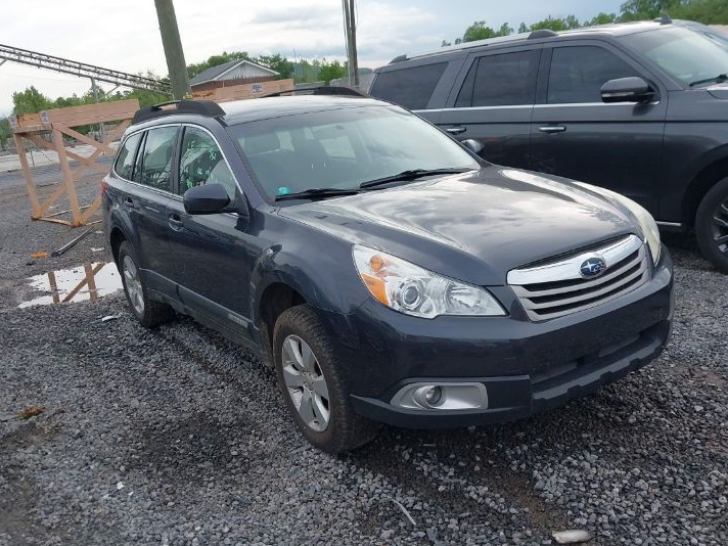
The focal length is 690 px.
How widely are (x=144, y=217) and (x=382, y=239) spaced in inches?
105

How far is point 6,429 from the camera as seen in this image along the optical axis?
4251 millimetres

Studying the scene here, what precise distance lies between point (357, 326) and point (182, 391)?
6.65 feet

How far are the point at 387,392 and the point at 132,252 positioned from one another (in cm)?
340

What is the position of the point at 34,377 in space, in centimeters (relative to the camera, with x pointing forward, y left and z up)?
(508, 248, -79)

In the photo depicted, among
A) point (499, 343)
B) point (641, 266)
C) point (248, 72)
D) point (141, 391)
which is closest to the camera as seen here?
point (499, 343)

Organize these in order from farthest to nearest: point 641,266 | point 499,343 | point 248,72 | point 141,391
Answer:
1. point 248,72
2. point 141,391
3. point 641,266
4. point 499,343

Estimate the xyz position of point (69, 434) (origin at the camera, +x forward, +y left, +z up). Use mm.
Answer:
(4120, 1798, -981)

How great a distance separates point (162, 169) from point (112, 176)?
4.28ft

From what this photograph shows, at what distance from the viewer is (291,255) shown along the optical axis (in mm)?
3486

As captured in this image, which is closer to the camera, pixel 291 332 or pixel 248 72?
pixel 291 332

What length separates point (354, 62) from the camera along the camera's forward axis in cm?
3007

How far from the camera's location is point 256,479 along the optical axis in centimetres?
344

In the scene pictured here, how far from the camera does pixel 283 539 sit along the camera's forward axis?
116 inches

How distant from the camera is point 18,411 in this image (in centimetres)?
452

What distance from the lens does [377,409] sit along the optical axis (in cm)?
313

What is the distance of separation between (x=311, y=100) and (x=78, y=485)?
116 inches

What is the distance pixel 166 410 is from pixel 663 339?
2924mm

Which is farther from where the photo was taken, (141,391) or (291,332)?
(141,391)

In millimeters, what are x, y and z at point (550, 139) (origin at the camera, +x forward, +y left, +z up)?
(6515, -1731, 1238)

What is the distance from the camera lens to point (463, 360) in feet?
9.65

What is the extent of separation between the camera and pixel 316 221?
358 centimetres
